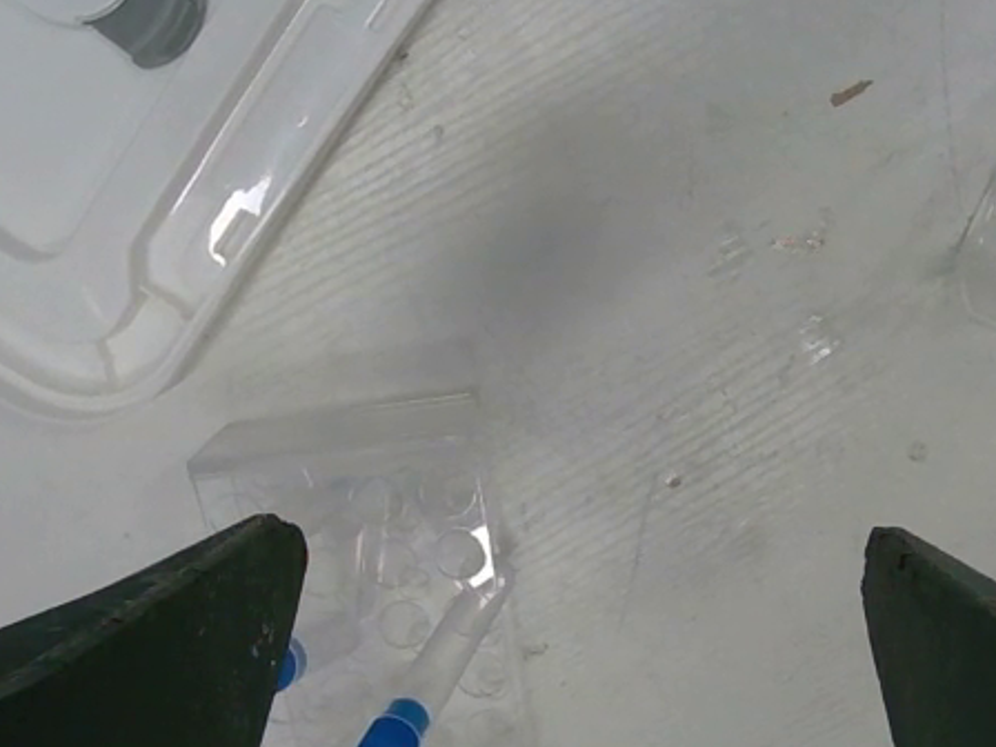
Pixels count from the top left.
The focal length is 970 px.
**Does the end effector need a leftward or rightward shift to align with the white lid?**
left

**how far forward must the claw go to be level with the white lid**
13.0 cm

